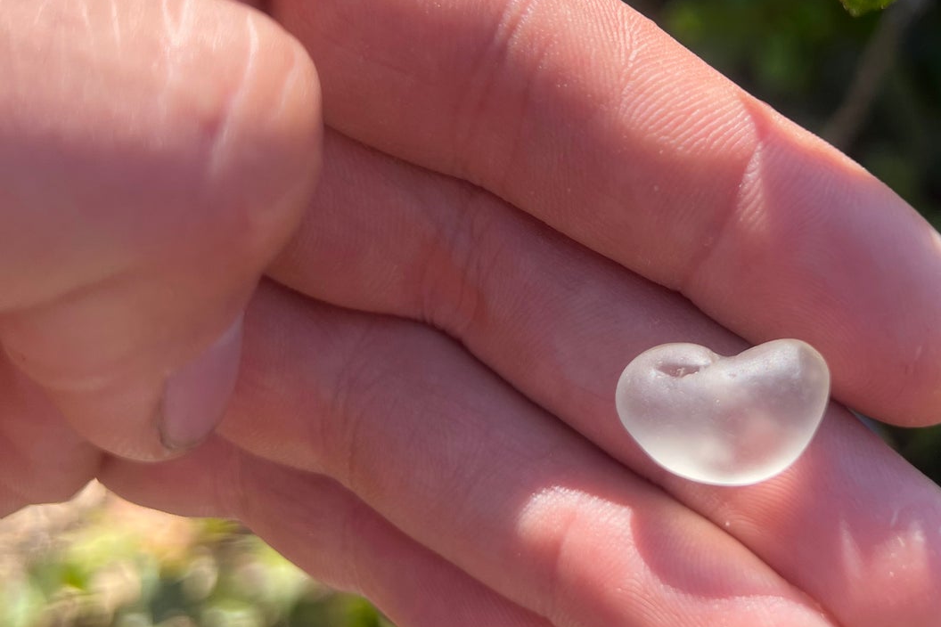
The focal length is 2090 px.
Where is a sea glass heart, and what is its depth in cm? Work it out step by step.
Position in the image: (725, 408)
Endpoints: (618, 413), (826, 404)
Size in the image = sqrt((826 - 618)^2 + (413 - 404)^2) = 208 px
True size ≈ 2.1 cm
Distance = focal length * true size / size in the image = 2090 * 2.1 / 208 = 21.1 cm
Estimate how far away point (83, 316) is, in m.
0.188
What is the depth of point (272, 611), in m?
0.296
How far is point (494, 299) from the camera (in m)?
0.229
